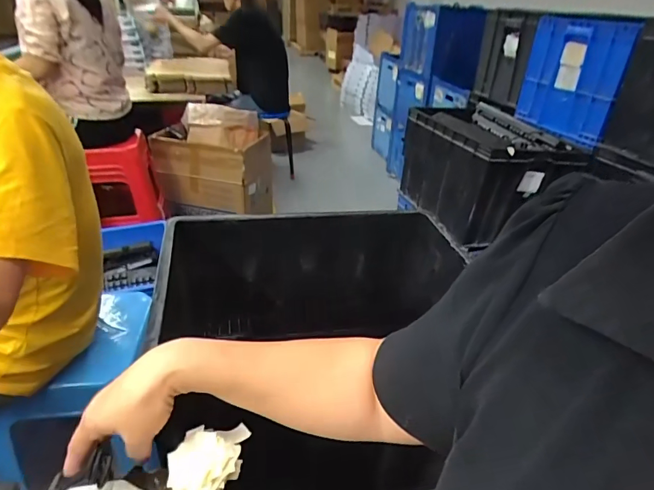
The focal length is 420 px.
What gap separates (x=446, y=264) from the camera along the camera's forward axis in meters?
0.82

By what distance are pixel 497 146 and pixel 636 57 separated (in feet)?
1.45

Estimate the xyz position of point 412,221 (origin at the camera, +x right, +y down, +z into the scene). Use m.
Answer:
(0.177, -0.049, 0.879)

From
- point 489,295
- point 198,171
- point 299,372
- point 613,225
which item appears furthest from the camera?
point 198,171

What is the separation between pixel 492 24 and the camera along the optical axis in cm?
168.2

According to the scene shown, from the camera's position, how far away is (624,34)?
3.962ft

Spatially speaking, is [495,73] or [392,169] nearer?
[495,73]

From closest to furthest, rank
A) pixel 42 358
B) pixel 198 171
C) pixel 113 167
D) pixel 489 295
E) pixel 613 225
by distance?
pixel 613 225
pixel 489 295
pixel 42 358
pixel 113 167
pixel 198 171

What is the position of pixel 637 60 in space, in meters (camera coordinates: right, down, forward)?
(0.887, -0.525, 1.210)

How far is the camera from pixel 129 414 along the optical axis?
1.201 ft

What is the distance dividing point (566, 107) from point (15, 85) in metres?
1.54

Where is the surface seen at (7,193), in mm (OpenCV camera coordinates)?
(-366, -59, 486)

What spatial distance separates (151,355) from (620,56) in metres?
1.47

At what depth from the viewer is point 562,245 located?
209mm

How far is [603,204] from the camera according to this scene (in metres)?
0.21

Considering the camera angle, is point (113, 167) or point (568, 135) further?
point (113, 167)

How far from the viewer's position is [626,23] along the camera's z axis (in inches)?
47.06

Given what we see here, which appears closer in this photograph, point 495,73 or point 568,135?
point 568,135

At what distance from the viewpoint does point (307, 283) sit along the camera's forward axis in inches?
35.81

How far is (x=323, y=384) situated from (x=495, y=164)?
1.10m

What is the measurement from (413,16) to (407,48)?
0.636 ft

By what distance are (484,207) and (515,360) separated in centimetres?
128.2

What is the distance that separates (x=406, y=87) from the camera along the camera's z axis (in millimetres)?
2592
